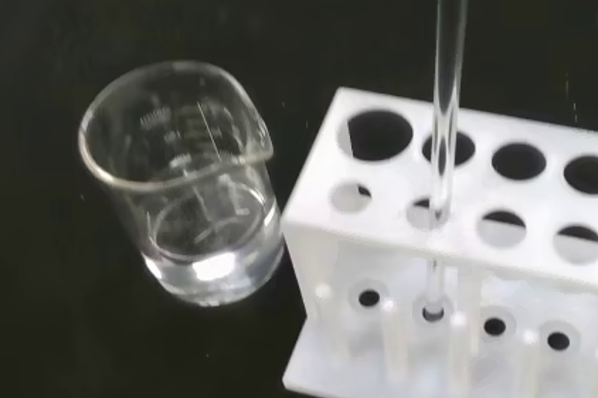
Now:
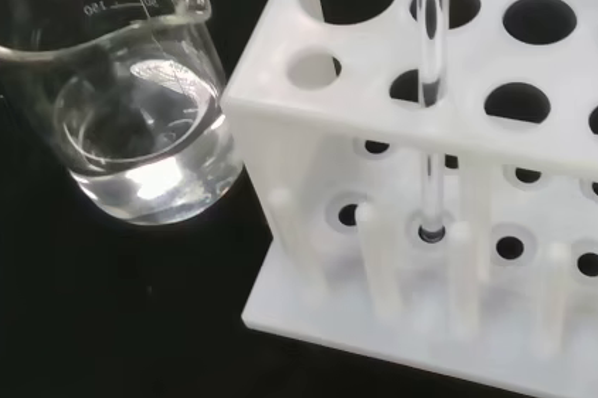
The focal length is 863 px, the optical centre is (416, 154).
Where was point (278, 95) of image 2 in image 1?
[323, 218]
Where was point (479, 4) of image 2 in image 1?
[474, 148]
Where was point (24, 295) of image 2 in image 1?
[107, 362]
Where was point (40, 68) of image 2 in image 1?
[145, 194]
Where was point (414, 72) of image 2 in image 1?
[426, 201]
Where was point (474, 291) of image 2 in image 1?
[467, 363]
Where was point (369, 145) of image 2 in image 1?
hidden
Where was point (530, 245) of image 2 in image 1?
[511, 325]
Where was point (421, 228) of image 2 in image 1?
[425, 310]
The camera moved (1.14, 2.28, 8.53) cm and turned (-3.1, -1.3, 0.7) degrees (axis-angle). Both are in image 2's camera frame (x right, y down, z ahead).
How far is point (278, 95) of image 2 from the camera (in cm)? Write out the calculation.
Same point in image 1: (323, 218)
Lens distortion: small
Corrected for the turn = (323, 218) rotated by (3.1, 1.3, -0.7) degrees = (343, 172)
Shift in y = 172 - 95 = 77 px
Pixels from centre = 172 - 154 = 18 px
Depth = (focal length · move down - pixels from centre · move ahead) / shift = (863 · 2.28 - 18 · 8.53) / 77 = (1967.64 - 153.54) / 77 = 1814.1 / 77 = 23.6 cm
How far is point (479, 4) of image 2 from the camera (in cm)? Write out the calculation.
Same point in image 1: (474, 148)
Lens distortion: small
Corrected for the turn = (474, 148) rotated by (3.1, 1.3, -0.7) degrees = (493, 100)
Shift in y = 100 - 4 = 96 px
Pixels from centre = 100 - 154 = -54 px
Depth = (focal length · move down - pixels from centre · move ahead) / shift = (863 · 2.28 - (-54) · 8.53) / 96 = (1967.64 - (-460.62)) / 96 = 2428.26 / 96 = 25.3 cm
